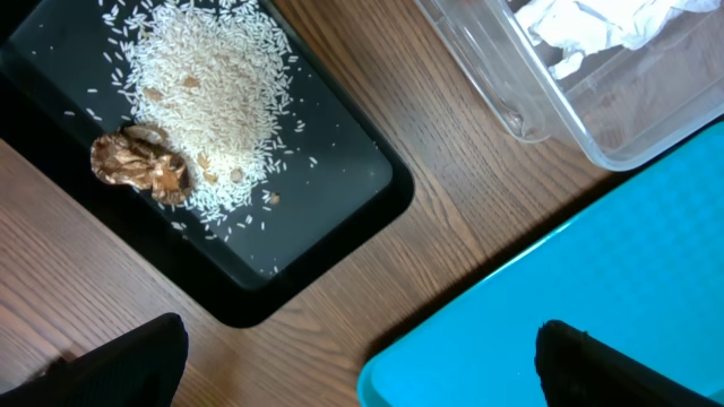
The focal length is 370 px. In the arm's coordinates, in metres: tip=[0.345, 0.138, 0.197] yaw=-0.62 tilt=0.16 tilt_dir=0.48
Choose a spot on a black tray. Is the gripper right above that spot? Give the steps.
Black tray: at (345, 197)
Going straight down, the gripper lands at: (344, 168)
Error right in the image ≈ 0.000 m
Error up in the image ≈ -0.024 m
Image right, in the arm's axes = (cos(yaw), sin(yaw)) = (cos(-0.62), sin(-0.62)) = (0.814, -0.581)
Image up, in the arm's axes = (-sin(yaw), cos(yaw)) = (0.581, 0.814)
Move = error right * image right + error up * image up = 0.000 * (0.814, -0.581) + (-0.024) * (0.581, 0.814) = (-0.014, -0.020) m
Goal = tip + move = (0.345, 0.138) + (-0.014, -0.020) = (0.331, 0.118) m
Distance to move = sqrt((-0.014)^2 + (-0.020)^2) = 0.024 m
Lined up (within 0.02 m)? 0.024 >= 0.02, so no
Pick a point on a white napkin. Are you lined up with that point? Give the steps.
White napkin: at (582, 26)
Going straight down, the gripper lands at: (344, 168)
Error right in the image ≈ 0.148 m
Error up in the image ≈ 0.098 m
Image right, in the arm's axes = (cos(yaw), sin(yaw)) = (cos(-0.62), sin(-0.62)) = (0.814, -0.581)
Image up, in the arm's axes = (-sin(yaw), cos(yaw)) = (0.581, 0.814)
Move = error right * image right + error up * image up = 0.148 * (0.814, -0.581) + 0.098 * (0.581, 0.814) = (0.177, -0.006) m
Goal = tip + move = (0.345, 0.138) + (0.177, -0.006) = (0.522, 0.132) m
Distance to move = sqrt(0.177^2 + (-0.006)^2) = 0.177 m
Lined up (within 0.02 m)? 0.177 >= 0.02, so no
